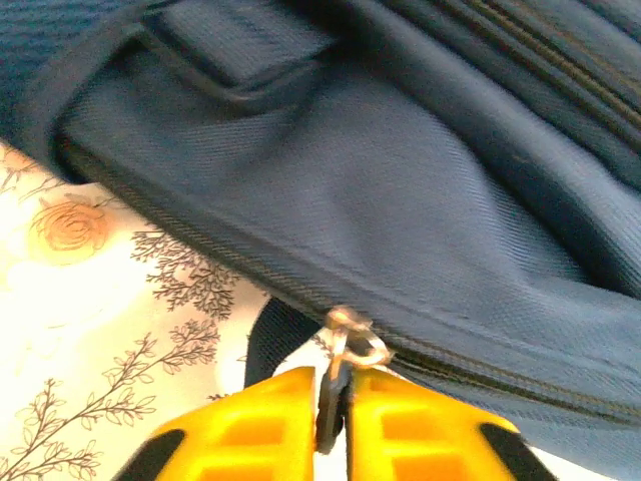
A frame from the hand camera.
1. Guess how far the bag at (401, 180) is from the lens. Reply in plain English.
The camera sees the bag at (401, 180) at a depth of 77 mm.
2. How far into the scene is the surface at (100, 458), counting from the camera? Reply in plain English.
The depth of the surface at (100, 458) is 126 mm.
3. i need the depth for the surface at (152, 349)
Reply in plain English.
The z-distance from the camera to the surface at (152, 349) is 142 mm.
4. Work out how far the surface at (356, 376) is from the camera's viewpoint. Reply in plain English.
Relative to the camera, the surface at (356, 376) sits at a depth of 82 mm.
